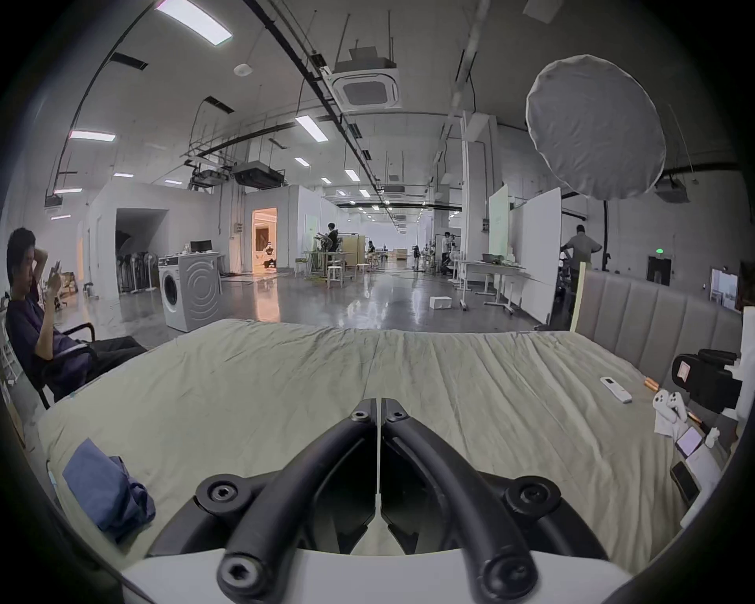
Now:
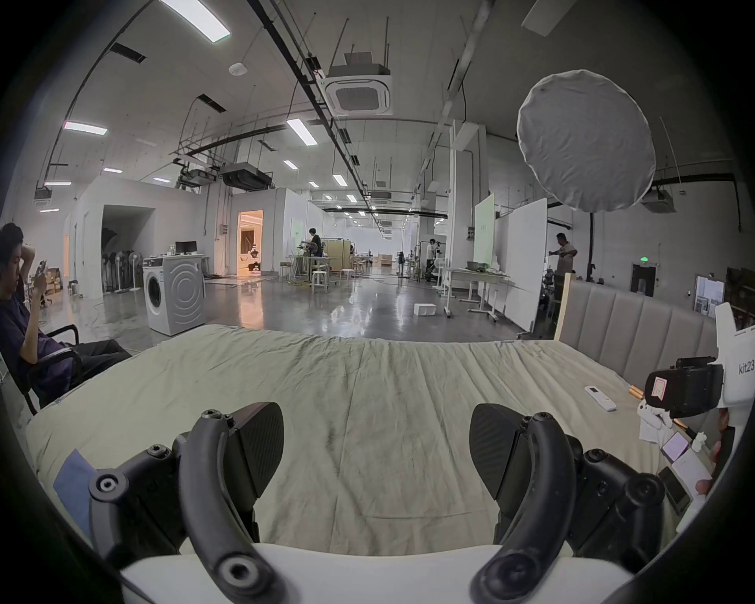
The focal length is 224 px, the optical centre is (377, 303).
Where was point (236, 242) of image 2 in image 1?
[251, 240]
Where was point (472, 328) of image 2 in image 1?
[488, 321]
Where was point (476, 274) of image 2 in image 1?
[491, 266]
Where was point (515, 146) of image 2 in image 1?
[526, 136]
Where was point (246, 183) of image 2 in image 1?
[258, 182]
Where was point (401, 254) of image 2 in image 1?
[416, 248]
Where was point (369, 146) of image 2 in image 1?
[380, 140]
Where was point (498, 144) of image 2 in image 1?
[510, 135]
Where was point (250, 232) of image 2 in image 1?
[265, 230]
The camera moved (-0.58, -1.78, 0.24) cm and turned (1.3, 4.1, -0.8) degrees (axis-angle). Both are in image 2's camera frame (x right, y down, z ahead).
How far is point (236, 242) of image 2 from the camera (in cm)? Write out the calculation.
Same point in image 1: (251, 240)
Lens distortion: too large to triangulate
Estimated depth ≈ 641.4 cm
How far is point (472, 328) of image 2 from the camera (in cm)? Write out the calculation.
Same point in image 1: (488, 321)
Lens distortion: too large to triangulate
Estimated depth ≈ 280.4 cm
